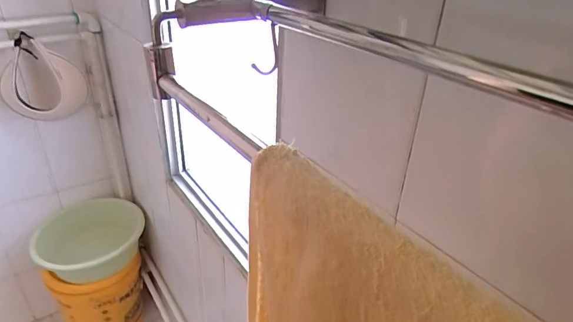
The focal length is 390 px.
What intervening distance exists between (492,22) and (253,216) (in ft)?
0.967

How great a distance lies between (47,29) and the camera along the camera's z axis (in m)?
1.095

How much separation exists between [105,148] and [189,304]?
0.608 meters

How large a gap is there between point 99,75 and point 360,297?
126.7 centimetres

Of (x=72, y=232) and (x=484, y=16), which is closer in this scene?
(x=484, y=16)

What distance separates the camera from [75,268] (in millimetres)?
1222

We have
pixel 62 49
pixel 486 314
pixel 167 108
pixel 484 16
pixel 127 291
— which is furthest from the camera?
pixel 127 291

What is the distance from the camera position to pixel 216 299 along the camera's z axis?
1.237m

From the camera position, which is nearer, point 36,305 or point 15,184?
point 15,184

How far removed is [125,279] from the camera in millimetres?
1374

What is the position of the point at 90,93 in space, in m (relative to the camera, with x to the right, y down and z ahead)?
(-0.620, -0.213, 1.246)

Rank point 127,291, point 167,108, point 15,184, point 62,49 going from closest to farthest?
point 167,108, point 62,49, point 15,184, point 127,291

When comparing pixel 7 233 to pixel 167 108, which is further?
pixel 7 233

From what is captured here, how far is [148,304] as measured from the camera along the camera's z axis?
157.3 centimetres

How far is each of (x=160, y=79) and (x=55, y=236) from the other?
1.301 m

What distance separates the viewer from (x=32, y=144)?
4.064 feet

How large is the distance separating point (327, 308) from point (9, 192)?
4.648 ft

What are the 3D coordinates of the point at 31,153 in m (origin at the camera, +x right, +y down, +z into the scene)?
(-0.806, -0.025, 1.247)

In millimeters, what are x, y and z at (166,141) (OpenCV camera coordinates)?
(-320, -51, 1049)

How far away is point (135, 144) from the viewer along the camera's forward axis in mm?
1405

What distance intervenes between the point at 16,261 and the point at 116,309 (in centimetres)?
40.5

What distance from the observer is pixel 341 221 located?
0.171 m

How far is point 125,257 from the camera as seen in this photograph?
4.131 ft
